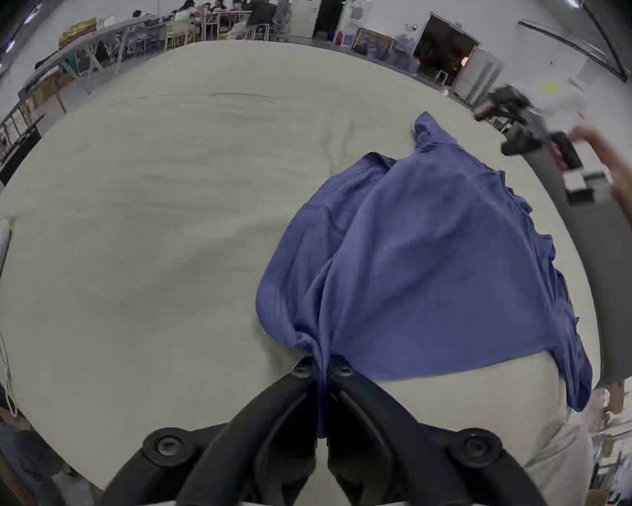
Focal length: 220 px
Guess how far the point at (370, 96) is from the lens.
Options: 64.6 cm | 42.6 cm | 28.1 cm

42.6 cm

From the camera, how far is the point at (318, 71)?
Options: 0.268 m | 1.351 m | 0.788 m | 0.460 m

0.460 m

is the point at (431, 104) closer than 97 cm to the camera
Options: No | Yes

Yes

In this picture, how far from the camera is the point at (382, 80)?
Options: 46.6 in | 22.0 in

22.0 in

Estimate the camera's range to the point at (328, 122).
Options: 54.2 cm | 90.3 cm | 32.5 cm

32.5 cm

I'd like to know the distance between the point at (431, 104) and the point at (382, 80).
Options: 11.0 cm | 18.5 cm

18.5 cm

